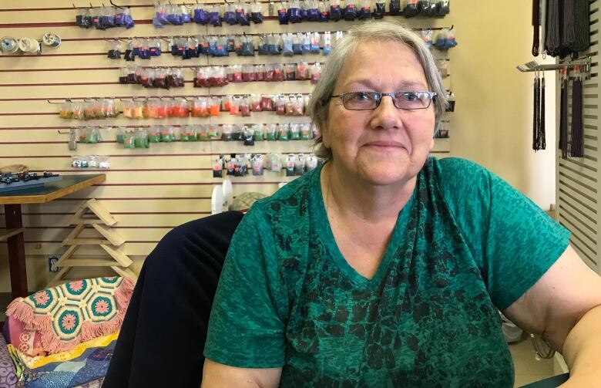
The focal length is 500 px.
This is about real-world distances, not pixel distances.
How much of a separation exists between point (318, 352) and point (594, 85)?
2.33 metres

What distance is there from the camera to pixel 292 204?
4.52 feet

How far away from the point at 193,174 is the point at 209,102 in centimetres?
67

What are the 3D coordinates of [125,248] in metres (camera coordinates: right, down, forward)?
(-1.62, 0.51, 4.66)

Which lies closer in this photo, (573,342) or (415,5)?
(573,342)

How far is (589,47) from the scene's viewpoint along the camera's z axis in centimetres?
273

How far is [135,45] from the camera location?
4332 millimetres

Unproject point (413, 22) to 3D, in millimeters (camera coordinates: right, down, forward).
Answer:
(926, -1403, 4109)

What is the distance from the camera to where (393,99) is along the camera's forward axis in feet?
4.20

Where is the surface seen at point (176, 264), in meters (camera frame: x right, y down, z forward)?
(-0.32, 0.18, 1.30)

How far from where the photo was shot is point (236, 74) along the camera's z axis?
13.9ft

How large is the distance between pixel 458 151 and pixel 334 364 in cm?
340

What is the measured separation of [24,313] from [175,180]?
1978 mm

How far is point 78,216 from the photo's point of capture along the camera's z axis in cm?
459

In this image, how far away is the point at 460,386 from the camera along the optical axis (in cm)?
123

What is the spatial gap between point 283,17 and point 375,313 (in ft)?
11.0

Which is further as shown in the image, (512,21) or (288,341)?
(512,21)

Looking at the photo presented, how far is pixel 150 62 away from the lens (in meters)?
4.41

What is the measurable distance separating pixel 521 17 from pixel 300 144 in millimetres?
2079

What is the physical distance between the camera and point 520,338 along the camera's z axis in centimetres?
376

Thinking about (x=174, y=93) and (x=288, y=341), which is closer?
(x=288, y=341)
